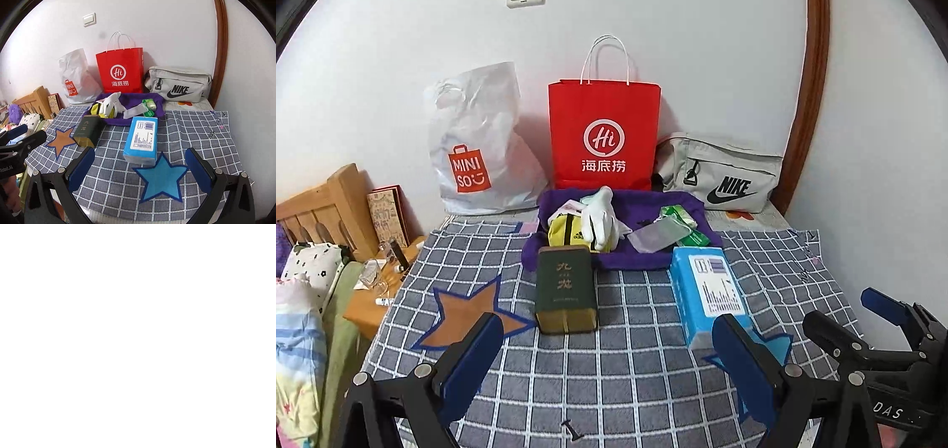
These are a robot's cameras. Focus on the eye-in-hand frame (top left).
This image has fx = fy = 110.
width of the blue tissue pack at 141,139:
0.091m
